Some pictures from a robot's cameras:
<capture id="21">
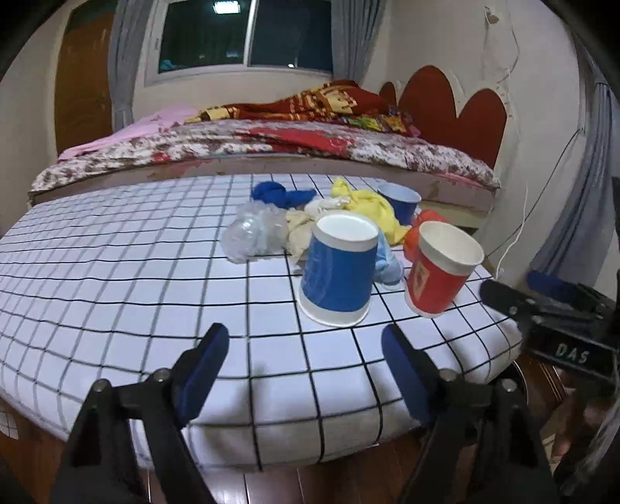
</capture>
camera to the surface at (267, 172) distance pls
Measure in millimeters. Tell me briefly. 585 millimeters, roughly.
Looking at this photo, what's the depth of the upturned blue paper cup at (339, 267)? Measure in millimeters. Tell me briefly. Close to 176 millimeters.
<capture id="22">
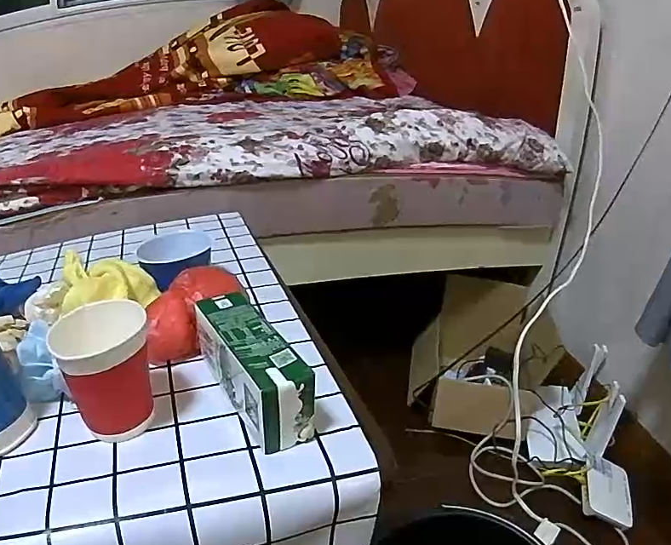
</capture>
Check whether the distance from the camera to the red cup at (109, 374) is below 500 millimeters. yes
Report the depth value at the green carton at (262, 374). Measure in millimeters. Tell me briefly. 310 millimeters, roughly.
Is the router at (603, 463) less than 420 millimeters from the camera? no
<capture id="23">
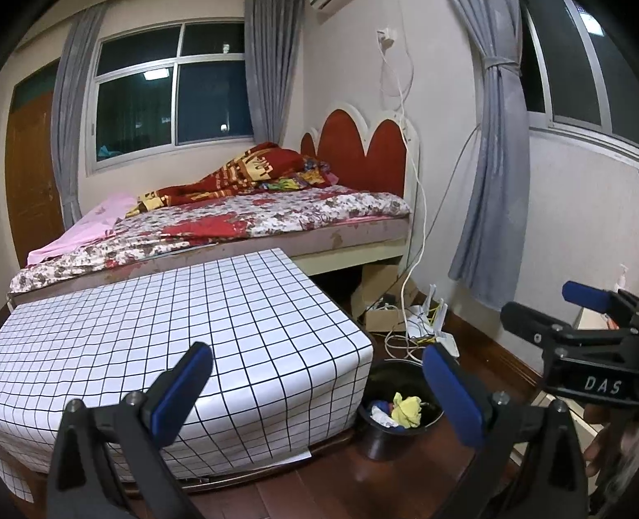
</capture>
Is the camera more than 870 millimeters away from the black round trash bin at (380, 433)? no
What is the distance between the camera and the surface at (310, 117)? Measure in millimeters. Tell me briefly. 2023 millimeters from the camera.
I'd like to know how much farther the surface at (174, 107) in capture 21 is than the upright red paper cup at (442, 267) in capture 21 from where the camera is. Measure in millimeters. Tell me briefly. Approximately 1104 millimeters.
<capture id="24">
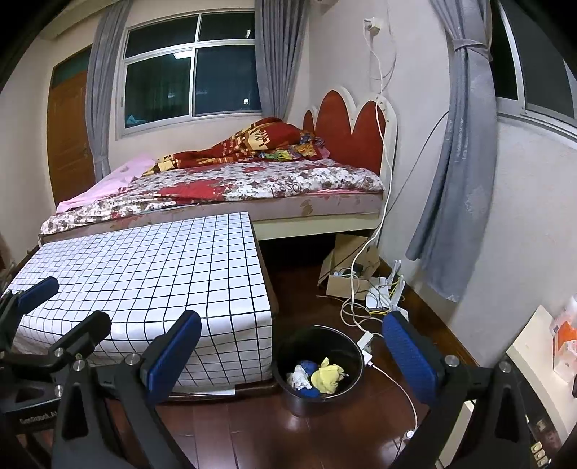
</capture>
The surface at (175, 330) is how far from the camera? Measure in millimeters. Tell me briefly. It's 87 millimeters away.
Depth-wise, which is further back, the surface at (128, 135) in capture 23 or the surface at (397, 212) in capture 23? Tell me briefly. the surface at (128, 135) in capture 23
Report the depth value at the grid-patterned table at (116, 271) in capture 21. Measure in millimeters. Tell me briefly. That's 227 millimeters.
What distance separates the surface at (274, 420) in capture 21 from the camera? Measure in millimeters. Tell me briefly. I'd say 134 millimeters.
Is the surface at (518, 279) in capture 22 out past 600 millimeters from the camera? yes
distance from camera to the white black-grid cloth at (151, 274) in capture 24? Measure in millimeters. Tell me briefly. It's 487 millimeters away.
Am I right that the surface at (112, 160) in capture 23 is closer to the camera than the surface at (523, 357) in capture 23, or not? no
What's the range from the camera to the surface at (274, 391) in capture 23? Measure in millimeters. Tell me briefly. 329 millimeters.
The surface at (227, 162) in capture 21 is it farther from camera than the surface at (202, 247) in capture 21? yes
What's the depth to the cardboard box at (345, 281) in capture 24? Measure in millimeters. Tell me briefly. The camera is 1010 millimeters from the cardboard box at (345, 281) in capture 24.
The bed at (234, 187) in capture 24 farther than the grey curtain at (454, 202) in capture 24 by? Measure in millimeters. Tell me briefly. Looks like 339 millimeters.
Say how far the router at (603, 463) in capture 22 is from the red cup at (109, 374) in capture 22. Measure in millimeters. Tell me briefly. My estimate is 897 millimeters.
